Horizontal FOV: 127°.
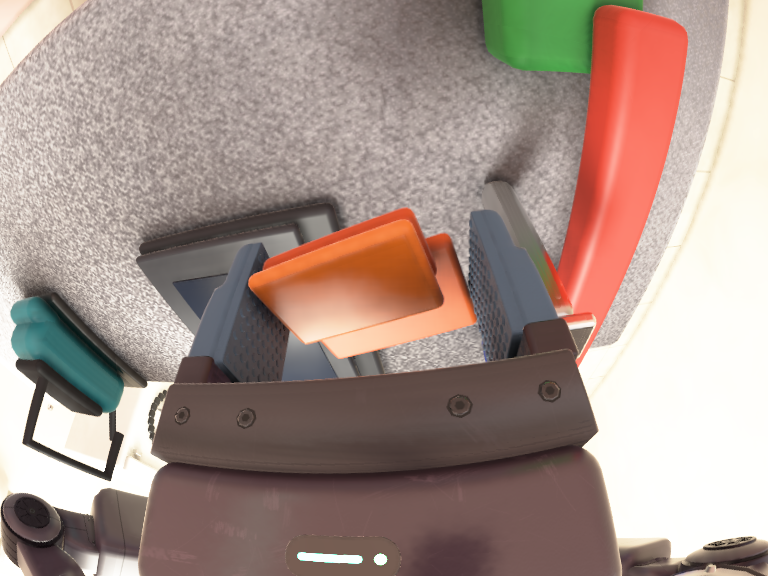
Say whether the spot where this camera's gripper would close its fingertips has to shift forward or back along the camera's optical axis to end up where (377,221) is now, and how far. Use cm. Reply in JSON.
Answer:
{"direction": "back", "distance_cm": 2.9}

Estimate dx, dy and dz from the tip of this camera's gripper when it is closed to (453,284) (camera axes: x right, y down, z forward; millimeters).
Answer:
(31, 8, -3)

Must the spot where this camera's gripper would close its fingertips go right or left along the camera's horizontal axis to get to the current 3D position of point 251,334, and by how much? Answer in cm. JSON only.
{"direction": "left", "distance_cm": 3.8}

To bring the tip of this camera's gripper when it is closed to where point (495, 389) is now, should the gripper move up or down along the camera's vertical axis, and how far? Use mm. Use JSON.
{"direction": "down", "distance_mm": 28}

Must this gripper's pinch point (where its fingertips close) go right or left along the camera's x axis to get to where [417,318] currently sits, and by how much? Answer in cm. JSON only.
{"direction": "right", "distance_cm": 1.9}

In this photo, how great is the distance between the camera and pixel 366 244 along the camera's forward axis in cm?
9.2

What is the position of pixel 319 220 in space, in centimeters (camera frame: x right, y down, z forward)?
(-4.3, -4.5, 22.8)

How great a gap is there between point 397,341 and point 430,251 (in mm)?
56

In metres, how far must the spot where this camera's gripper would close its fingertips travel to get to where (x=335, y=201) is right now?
0.115

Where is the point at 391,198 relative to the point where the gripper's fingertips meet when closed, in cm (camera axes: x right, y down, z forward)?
(1.0, -5.2, 9.8)

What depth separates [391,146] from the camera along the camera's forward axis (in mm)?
201

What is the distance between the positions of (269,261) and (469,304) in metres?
0.079

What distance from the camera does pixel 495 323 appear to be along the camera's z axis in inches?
3.65

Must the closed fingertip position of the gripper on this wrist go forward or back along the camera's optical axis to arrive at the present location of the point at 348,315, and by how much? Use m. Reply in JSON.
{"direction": "back", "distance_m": 0.019}

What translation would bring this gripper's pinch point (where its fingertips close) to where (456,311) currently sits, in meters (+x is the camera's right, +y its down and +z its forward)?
(0.035, 0.019, 0.009)

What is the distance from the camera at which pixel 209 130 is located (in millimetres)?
186

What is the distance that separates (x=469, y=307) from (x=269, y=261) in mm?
80

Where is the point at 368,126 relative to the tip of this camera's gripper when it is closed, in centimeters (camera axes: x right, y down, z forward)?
(-0.4, -8.7, 6.0)

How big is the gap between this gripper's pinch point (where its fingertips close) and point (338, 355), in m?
0.054

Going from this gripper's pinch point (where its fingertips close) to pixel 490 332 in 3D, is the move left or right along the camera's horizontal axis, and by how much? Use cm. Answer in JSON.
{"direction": "right", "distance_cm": 3.7}
